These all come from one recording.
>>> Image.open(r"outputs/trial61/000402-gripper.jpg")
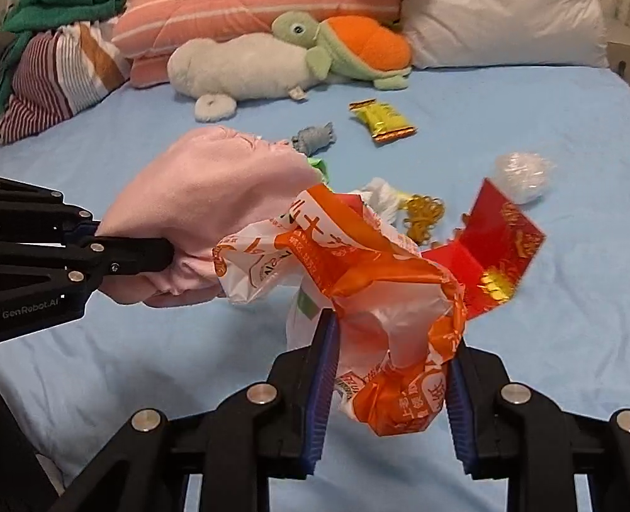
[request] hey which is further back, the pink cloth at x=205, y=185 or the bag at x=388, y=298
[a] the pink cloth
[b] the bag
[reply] [a] the pink cloth
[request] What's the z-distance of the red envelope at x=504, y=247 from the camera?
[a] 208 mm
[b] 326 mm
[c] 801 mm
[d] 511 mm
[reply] [b] 326 mm
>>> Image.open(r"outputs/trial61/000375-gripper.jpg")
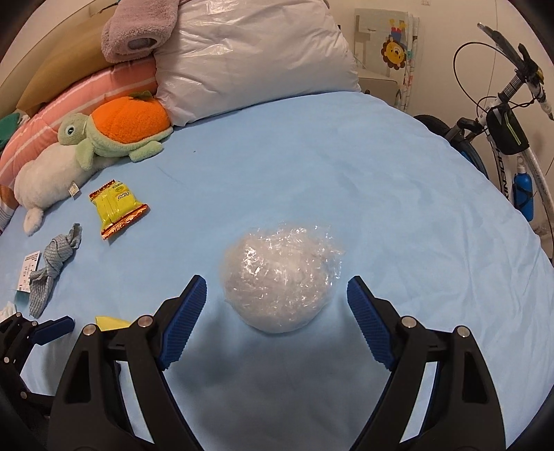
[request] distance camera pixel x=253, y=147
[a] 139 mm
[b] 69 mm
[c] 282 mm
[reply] [c] 282 mm
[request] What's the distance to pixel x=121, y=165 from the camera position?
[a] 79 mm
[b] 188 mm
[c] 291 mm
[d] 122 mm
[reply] [c] 291 mm
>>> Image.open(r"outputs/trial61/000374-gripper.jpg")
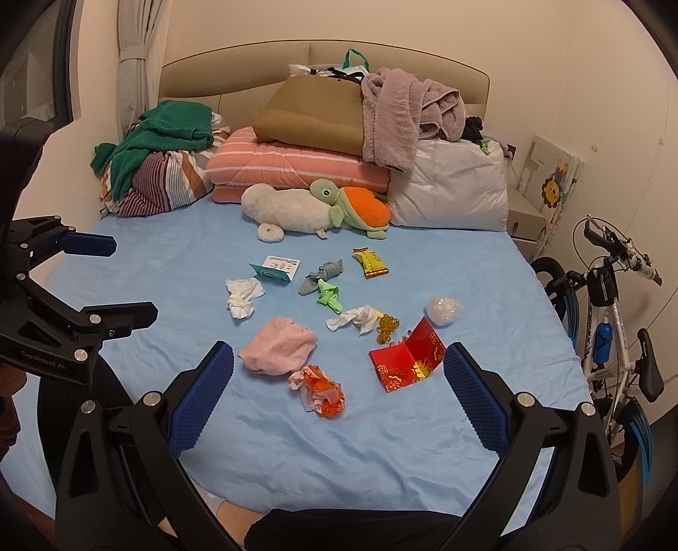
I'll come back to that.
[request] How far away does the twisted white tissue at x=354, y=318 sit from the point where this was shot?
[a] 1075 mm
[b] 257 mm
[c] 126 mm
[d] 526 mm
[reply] [d] 526 mm
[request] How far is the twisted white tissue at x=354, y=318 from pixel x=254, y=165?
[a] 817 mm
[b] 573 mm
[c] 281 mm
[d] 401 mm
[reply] [b] 573 mm
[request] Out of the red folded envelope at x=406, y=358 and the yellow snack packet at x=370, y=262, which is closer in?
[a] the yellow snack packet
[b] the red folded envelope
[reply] [b] the red folded envelope
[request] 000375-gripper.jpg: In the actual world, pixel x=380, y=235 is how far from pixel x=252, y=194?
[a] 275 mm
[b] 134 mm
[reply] [b] 134 mm
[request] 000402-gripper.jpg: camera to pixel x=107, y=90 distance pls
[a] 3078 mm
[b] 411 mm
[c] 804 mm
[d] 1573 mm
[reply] [c] 804 mm
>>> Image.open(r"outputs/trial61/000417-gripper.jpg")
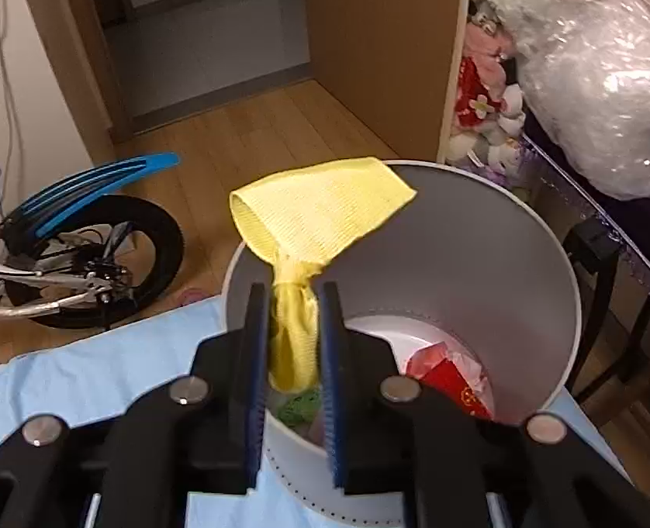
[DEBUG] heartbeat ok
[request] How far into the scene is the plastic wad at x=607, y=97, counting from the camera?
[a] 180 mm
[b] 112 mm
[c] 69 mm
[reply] [b] 112 mm
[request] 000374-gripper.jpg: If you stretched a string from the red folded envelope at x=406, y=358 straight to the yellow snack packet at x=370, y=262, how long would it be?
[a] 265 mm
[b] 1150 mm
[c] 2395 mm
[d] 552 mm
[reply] [a] 265 mm
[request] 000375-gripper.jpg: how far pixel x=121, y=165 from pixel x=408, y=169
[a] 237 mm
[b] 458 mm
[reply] [b] 458 mm
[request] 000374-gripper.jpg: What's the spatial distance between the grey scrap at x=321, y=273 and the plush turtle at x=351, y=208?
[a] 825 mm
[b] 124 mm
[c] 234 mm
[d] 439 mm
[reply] [c] 234 mm
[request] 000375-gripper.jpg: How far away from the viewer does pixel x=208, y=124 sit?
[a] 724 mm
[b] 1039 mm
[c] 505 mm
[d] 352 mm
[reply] [d] 352 mm
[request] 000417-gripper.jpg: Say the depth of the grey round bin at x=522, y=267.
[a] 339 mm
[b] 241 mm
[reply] [a] 339 mm
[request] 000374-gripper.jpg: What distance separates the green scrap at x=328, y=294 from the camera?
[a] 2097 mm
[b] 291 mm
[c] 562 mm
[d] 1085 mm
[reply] [c] 562 mm
